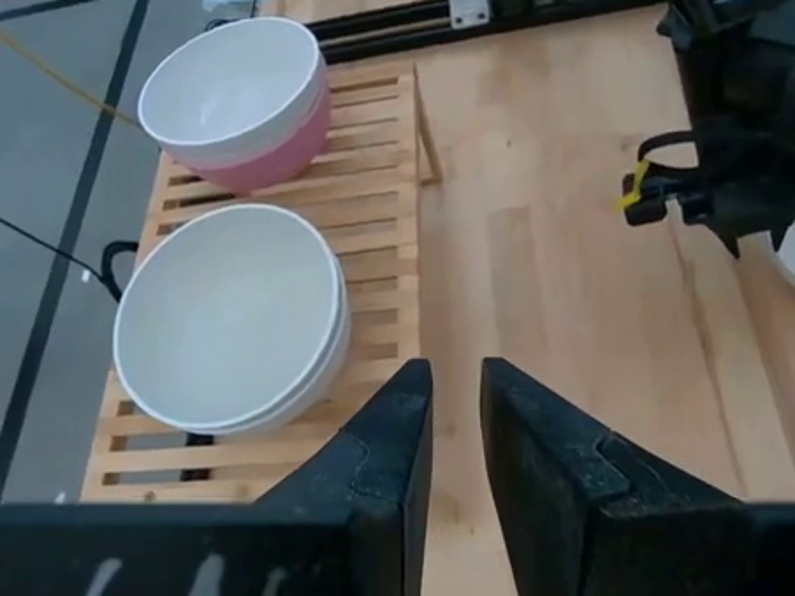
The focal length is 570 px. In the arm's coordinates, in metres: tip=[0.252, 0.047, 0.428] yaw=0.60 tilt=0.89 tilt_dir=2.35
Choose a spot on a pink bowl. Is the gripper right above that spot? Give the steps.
Pink bowl: pixel (271, 153)
Spot straight below the gripper: (543, 561)
Offset right in the picture ~ -0.162 m
Offset up in the picture ~ 0.260 m
Picture right, in the arm's axes = (cos(yaw), sin(yaw)) = (cos(0.60), sin(0.60)) = (0.825, 0.565)
Picture up, in the arm's axes = (-sin(yaw), cos(yaw)) = (-0.565, 0.825)
Move = offset right * picture right + offset up * picture up = -0.162 * (0.825, 0.565) + 0.260 * (-0.565, 0.825) = (-0.281, 0.123) m
Target = tip + move = (0.252, 0.047) + (-0.281, 0.123) = (-0.029, 0.170) m
Length of the move = sqrt((-0.281)**2 + 0.123**2) = 0.307 m
Lined up (within 0.02 m)? 0.307 >= 0.02, so no
